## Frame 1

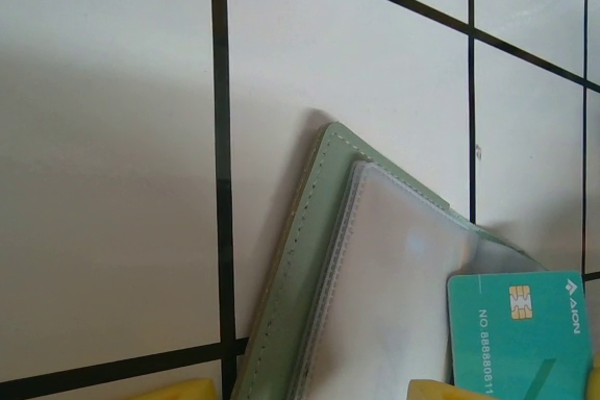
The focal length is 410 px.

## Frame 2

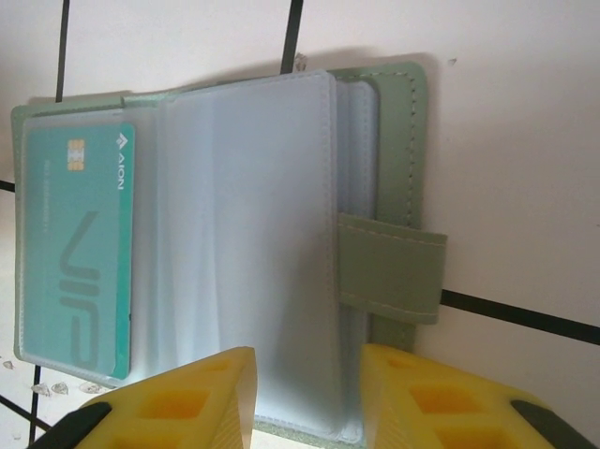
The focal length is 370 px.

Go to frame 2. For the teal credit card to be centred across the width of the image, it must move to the right.
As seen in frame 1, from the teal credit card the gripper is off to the left.
